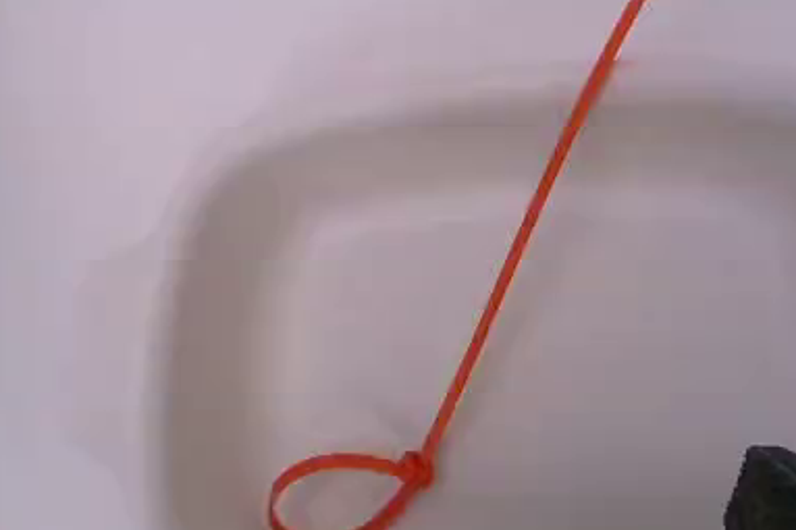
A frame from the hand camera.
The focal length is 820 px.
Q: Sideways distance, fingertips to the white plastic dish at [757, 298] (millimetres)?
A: Around 106 mm right.
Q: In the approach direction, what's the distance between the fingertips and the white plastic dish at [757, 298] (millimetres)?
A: About 108 mm.
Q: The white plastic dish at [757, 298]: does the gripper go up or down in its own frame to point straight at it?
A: It's down in the gripper's frame.
